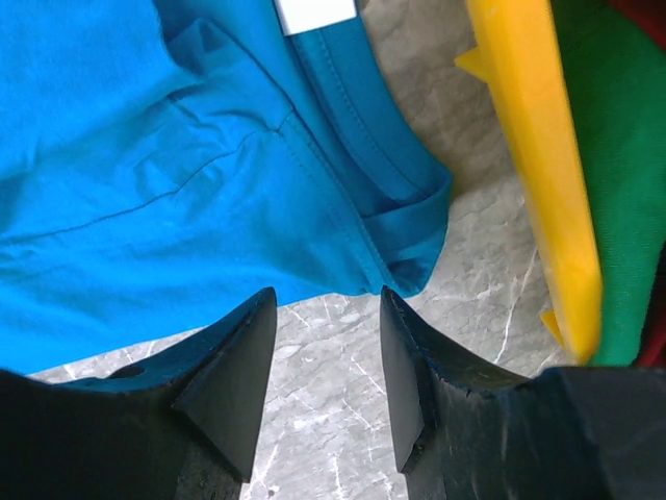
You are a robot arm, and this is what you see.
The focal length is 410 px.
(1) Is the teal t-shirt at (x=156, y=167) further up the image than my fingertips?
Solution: yes
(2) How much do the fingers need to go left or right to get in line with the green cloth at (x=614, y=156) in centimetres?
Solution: right by 7.7
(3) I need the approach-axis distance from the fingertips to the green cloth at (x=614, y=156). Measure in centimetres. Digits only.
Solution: 0.5
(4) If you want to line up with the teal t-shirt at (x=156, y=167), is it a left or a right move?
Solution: left
